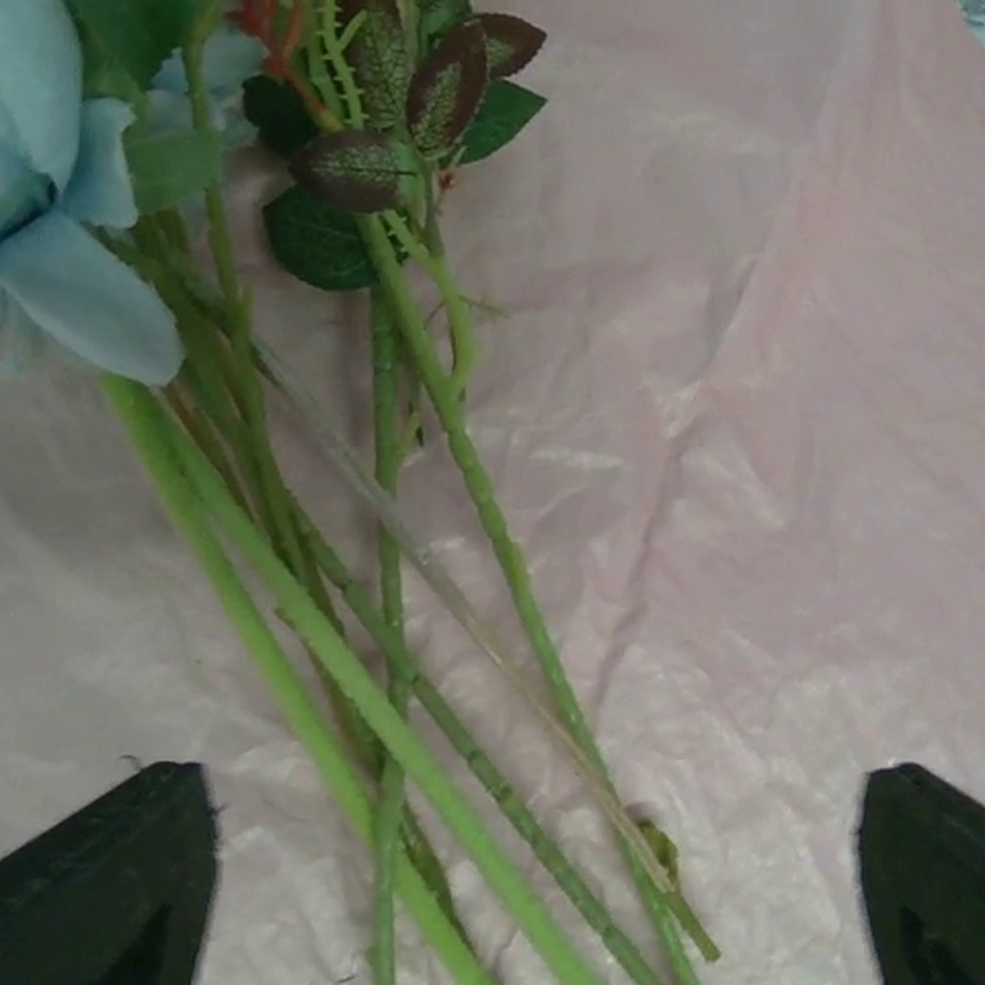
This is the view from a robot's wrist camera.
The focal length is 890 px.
Should a centred tool travel towards or away from the right side of the frame to grab the paper located at (932,395)?
Answer:
towards
In a list sorted by increasing x-coordinate, would an object exactly at the image centre come before or after the paper located at (932,395)?
Answer:
before
